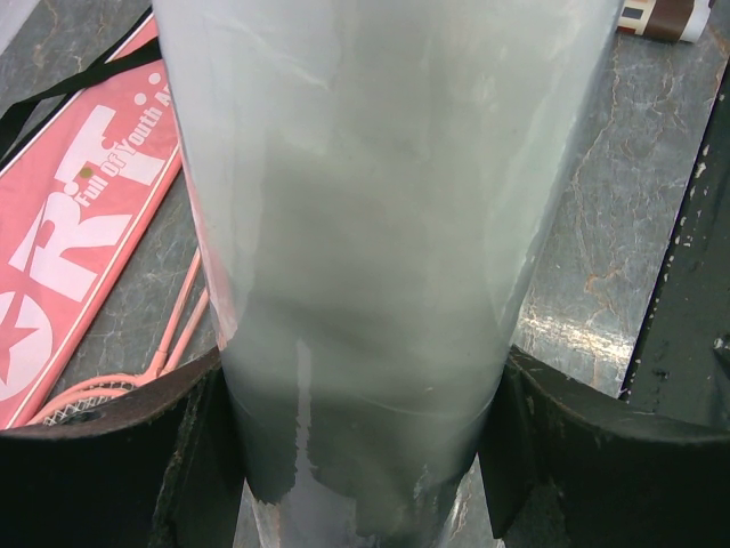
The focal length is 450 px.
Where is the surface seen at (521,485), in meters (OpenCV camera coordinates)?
(0.030, 0.043, 0.090)

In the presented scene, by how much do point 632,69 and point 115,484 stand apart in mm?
427

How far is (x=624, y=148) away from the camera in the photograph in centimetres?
33.6

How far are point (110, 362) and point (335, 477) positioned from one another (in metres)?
0.345

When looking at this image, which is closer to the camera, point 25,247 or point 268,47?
point 268,47

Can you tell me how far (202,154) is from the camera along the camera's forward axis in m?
0.067

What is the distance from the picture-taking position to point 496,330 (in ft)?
0.281

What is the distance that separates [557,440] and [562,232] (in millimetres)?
281

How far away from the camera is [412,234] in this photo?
0.219 feet

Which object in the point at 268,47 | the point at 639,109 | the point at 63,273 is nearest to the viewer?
the point at 268,47

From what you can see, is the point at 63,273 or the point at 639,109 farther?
the point at 63,273

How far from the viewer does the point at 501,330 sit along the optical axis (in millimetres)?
87

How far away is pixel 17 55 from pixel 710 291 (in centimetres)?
70.8

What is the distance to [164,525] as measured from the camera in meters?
0.077

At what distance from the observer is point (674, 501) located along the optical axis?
0.051m

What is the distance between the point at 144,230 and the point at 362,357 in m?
0.376

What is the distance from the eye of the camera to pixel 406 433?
90 mm

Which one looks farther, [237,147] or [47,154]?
[47,154]

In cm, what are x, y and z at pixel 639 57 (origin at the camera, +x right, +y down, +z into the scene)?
(21.5, -17.5, 35.5)

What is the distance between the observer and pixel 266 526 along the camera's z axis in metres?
0.124

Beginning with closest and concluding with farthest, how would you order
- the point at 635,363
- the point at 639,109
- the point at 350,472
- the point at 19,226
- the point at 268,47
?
the point at 268,47 < the point at 350,472 < the point at 635,363 < the point at 639,109 < the point at 19,226

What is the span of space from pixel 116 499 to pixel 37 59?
0.610 metres

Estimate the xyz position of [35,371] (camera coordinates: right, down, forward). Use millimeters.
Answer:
(-274, 78, 360)
